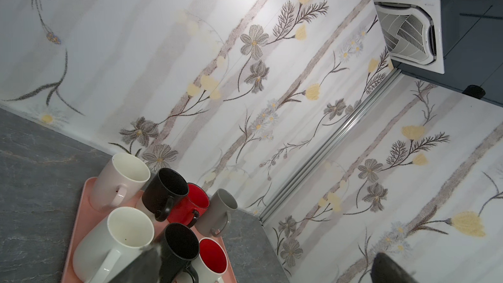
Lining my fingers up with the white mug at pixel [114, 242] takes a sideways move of 226 mm left.
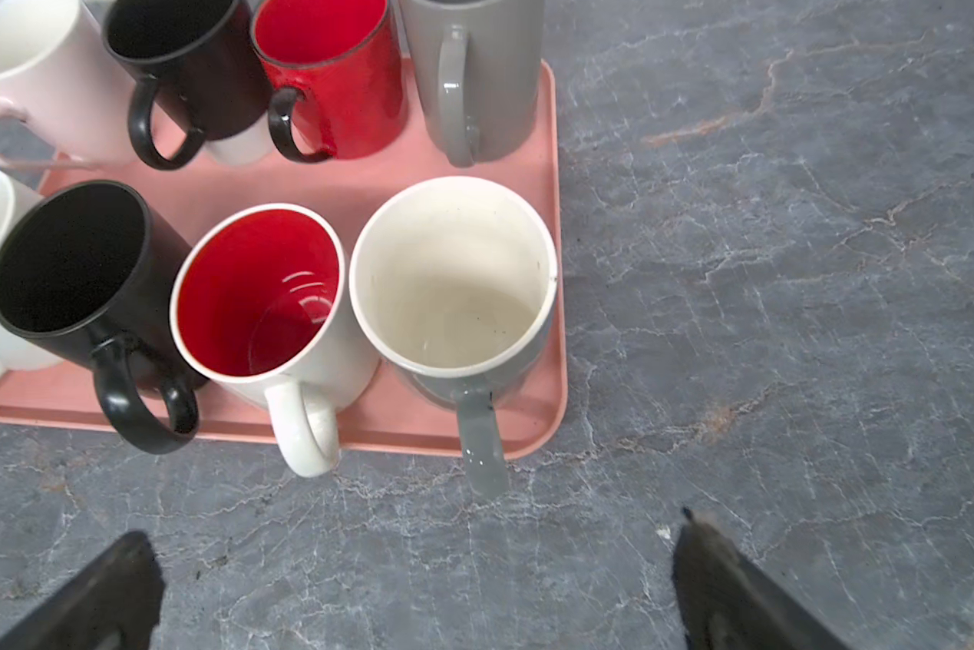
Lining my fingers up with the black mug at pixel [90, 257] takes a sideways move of 176 mm left.
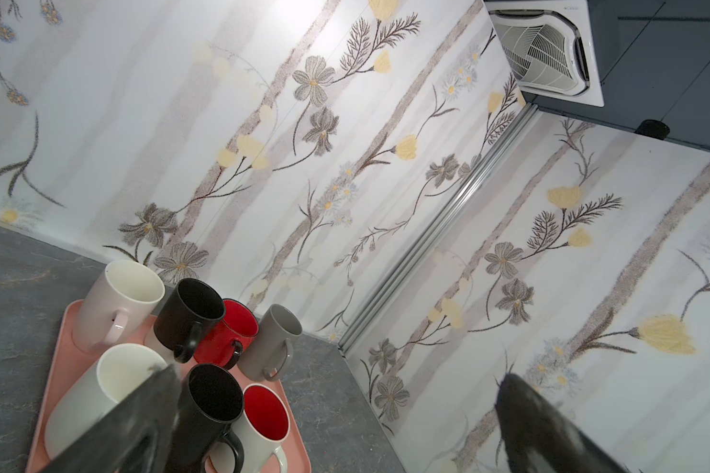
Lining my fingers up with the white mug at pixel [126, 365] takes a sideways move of 239 mm left.
